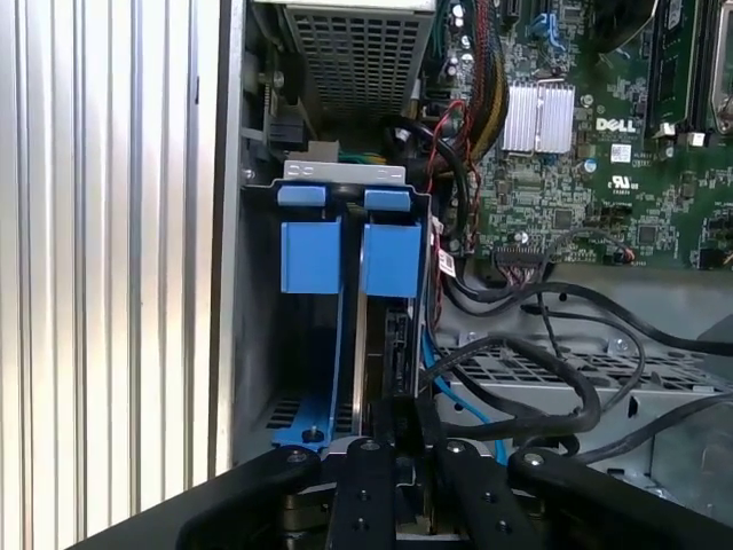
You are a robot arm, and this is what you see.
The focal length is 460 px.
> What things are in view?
Circuit board, cables, blue brackets, metal case, black gripper
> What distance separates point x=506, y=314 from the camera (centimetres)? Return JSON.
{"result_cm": 31.6}
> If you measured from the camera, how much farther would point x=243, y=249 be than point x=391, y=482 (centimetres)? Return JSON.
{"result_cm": 7.4}
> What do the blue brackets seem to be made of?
They seem to be made of plastic.
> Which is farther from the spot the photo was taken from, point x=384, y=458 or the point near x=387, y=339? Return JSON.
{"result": "point near x=387, y=339"}
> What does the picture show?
A black robot gripper reaches into an open computer case with blue drive brackets, cables and a green circuit board, beside a ridged, light-coloured surface.
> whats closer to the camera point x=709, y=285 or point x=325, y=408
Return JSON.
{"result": "point x=325, y=408"}
